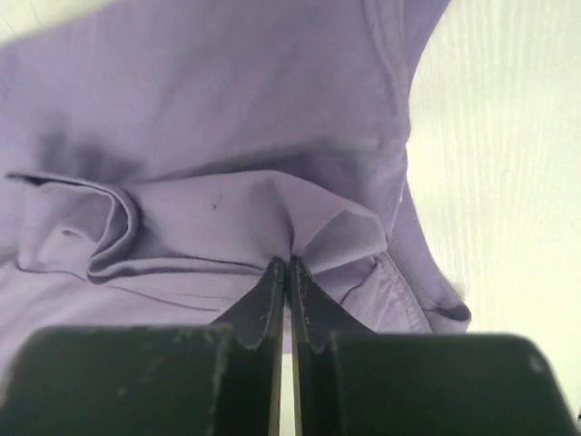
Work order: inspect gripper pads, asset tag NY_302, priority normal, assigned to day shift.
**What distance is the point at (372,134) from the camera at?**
15.4 centimeters

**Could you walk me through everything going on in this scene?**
A piece of purple fabric, possibly a garment, lies on a pale surface with several folds and wrinkles in it. Two dark gripper fingers reach in from the bottom of the view, with their tips close together at the cloth. The pale surface is visible mostly on the right side.

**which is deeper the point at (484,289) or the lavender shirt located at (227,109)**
the point at (484,289)

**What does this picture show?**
It shows a dark two-fingered gripper at a rumpled piece of purple cloth on a pale surface.

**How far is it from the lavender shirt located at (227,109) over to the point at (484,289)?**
17.7 centimeters

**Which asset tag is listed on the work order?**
The asset tag listed is NY_302.

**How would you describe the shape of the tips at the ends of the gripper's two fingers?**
Narrow and tapered

